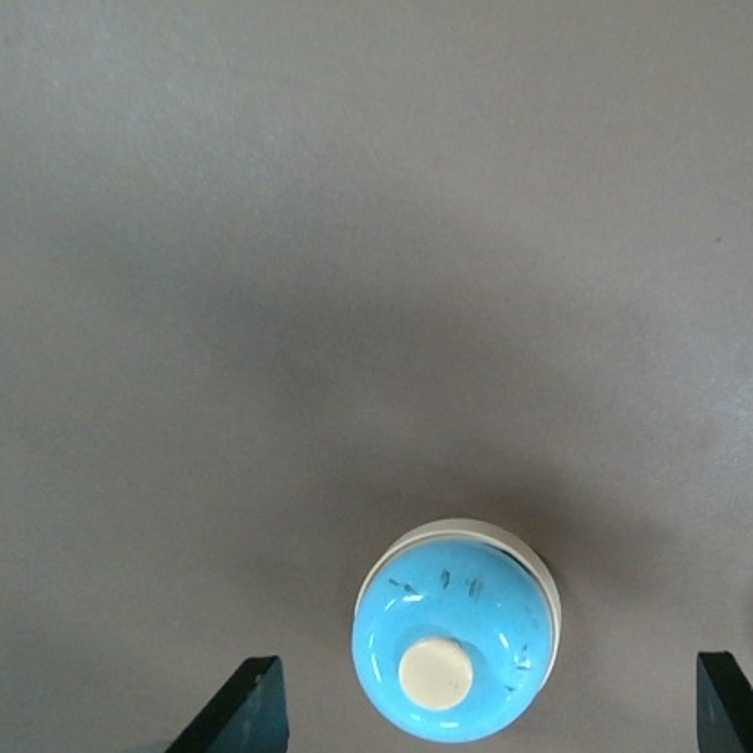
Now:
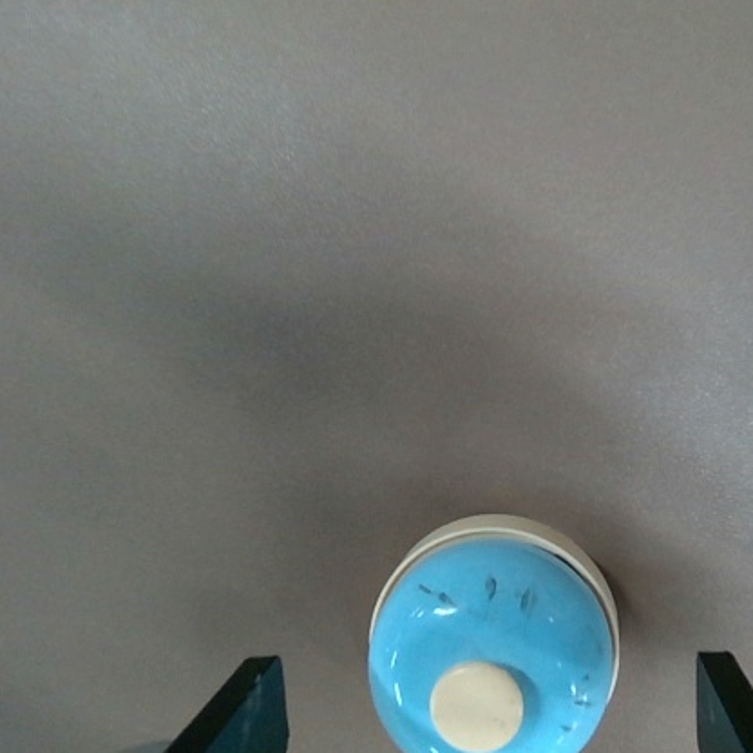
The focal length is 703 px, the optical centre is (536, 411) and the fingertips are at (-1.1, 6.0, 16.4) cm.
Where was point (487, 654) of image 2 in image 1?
[443, 631]
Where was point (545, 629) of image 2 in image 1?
[490, 610]
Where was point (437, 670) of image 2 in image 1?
[404, 645]
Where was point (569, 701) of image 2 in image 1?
[512, 667]
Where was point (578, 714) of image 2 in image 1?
[521, 677]
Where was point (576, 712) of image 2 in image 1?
[519, 675]
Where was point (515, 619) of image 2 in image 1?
[465, 603]
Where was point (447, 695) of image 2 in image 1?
[413, 665]
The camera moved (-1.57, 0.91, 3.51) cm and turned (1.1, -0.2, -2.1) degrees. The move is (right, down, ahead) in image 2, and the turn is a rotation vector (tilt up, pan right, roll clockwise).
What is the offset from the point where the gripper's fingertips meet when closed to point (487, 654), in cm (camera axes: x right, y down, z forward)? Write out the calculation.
Match in image 1: (443, 631)
Lens distortion: small
Without the rotation = (443, 631) rotated by (-1.1, 0.2, 2.1) degrees = (437, 642)
Parallax in x = 437 − 487 = -50 px
Pixels from centre = 437 − 536 = -99 px
Depth = (focal length × move right − pixels from centre × move ahead) / parallax = (703 × (-1.57) − (-99) × 3.51) / (-50) = (-1103.71 − (-347.49)) / (-50) = -756.22 / (-50) = 15.1 cm
Right of the camera = (x − centre x) × depth / focal length = (487 − 536) × 15.1 / 703 = -1.1 cm
Down from the camera = (y − centre y) × depth / focal length = (654 − 411) × 15.1 / 703 = 5.2 cm
From the fingertips = (right, down, depth) − fingertips = (-1.1, 5.2, 15.1) − (-1.1, 6.0, 16.4) = (0.0, -0.8, -1.3) cm
Would closing now pinch that exact spot? yes
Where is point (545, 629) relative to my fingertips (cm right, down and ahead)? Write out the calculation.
Match in image 1: (490, 610)
Lens distortion: small
Without the rotation = (490, 610) rotated by (-1.1, 0.2, 2.1) degrees = (485, 623)
Parallax in x = 485 − 545 = -60 px
Pixels from centre = 485 − 536 = -51 px
Depth = (focal length × move right − pixels from centre × move ahead) / parallax = (703 × (-1.57) − (-51) × 3.51) / (-60) = (-1103.71 − (-179.01)) / (-60) = -924.7 / (-60) = 15.4 cm
Right of the camera = (x − centre x) × depth / focal length = (545 − 536) × 15.4 / 703 = 0.2 cm
Down from the camera = (y − centre y) × depth / focal length = (629 − 411) × 15.4 / 703 = 4.8 cm
From the fingertips = (right, down, depth) − fingertips = (0.2, 4.8, 15.4) − (-1.1, 6.0, 16.4) = (1.3, -1.2, -1.0) cm
Would closing now pinch that exact spot? maybe
